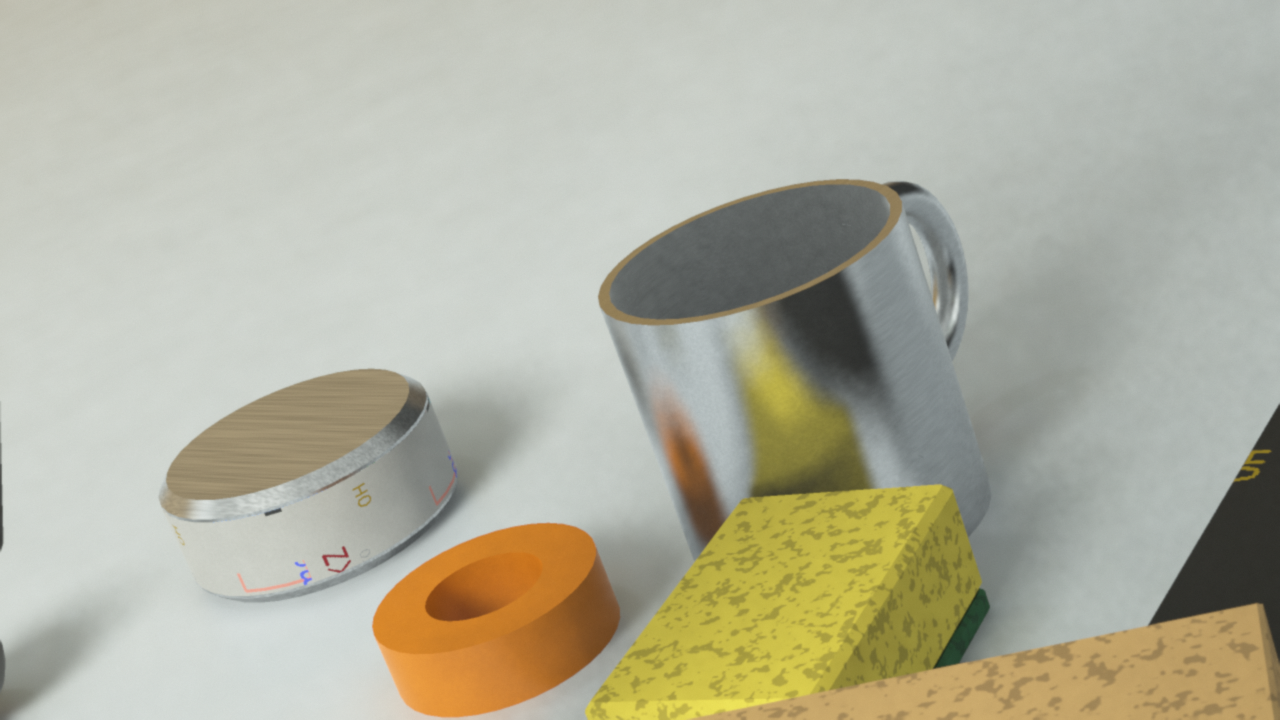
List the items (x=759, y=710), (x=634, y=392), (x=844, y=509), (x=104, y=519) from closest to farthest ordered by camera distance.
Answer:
1. (x=759, y=710)
2. (x=844, y=509)
3. (x=634, y=392)
4. (x=104, y=519)

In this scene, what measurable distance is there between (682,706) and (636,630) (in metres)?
0.110

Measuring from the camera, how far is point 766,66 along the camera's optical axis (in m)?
1.021

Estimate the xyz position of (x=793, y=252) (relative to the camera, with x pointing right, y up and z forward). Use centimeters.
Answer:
(4.0, 2.8, 63.2)

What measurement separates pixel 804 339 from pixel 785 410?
0.018 m

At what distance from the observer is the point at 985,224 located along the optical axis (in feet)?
2.558

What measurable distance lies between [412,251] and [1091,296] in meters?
0.335

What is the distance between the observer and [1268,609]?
17.82 inches

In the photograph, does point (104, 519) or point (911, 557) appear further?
point (104, 519)

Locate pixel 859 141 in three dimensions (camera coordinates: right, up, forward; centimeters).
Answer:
(8.1, 8.1, 89.4)

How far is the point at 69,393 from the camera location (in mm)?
936

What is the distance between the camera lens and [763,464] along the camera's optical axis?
576mm

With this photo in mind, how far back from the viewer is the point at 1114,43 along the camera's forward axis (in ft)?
2.948

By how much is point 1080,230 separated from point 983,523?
0.176 metres

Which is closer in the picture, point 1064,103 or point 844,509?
point 844,509

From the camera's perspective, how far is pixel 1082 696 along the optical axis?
1.184 ft

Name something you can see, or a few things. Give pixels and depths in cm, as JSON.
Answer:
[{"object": "mug", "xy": [802, 353], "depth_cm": 56.4}]

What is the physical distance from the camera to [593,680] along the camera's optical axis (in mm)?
595
